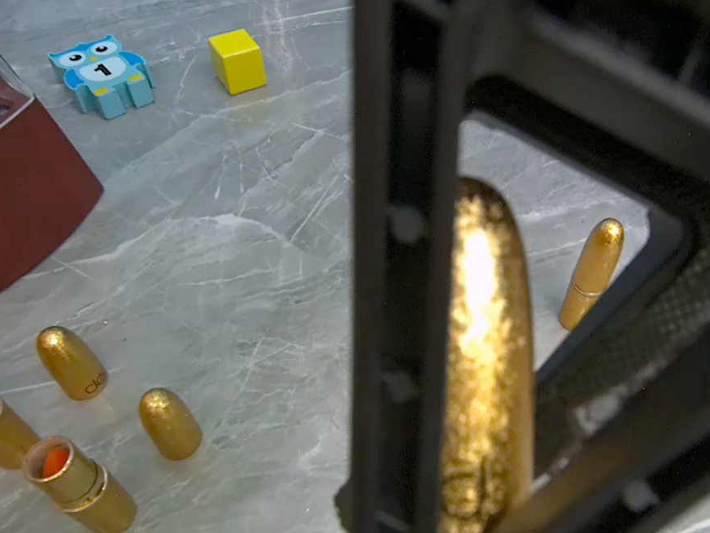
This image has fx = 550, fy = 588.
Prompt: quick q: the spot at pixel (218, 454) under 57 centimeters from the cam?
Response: yes

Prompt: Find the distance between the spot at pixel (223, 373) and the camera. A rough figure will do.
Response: about 30 centimeters

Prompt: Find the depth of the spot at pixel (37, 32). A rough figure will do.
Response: about 51 centimeters

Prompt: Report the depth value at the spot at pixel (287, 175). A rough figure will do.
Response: about 39 centimeters

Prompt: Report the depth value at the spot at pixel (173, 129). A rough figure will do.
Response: about 43 centimeters

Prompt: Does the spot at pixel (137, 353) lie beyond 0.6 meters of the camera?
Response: no

